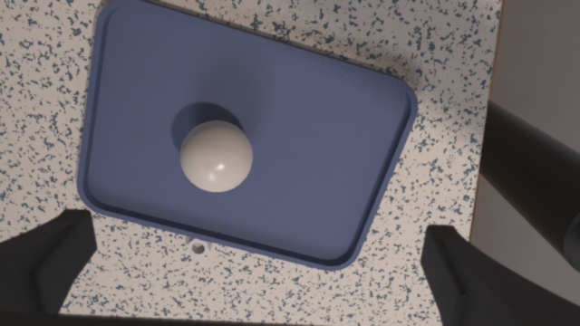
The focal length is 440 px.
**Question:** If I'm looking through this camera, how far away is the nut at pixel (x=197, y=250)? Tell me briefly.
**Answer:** About 0.42 m from the camera.

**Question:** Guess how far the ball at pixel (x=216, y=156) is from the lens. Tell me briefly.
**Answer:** Roughly 0.32 m.

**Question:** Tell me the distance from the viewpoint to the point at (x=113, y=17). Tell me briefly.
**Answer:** Close to 0.34 m.

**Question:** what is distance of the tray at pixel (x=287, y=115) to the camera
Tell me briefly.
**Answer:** Approximately 0.37 m.

